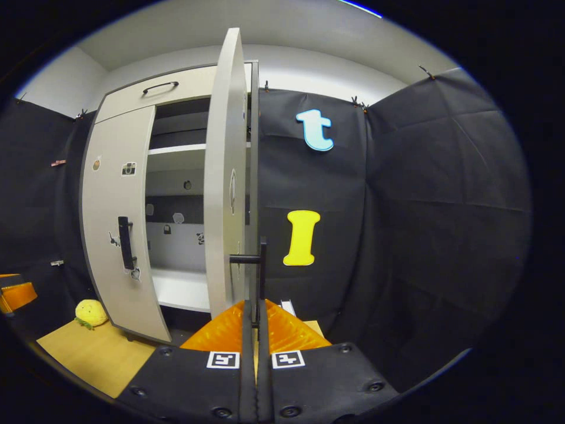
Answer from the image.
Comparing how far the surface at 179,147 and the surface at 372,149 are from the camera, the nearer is the surface at 179,147.
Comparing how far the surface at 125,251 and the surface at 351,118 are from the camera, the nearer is the surface at 125,251.
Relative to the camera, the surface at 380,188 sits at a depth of seven hundred fifty-seven millimetres.
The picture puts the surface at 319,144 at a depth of seven hundred forty-two millimetres.
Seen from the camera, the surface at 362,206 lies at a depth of seven hundred ninety-eight millimetres.
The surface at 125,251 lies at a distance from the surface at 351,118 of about one thousand eight millimetres.
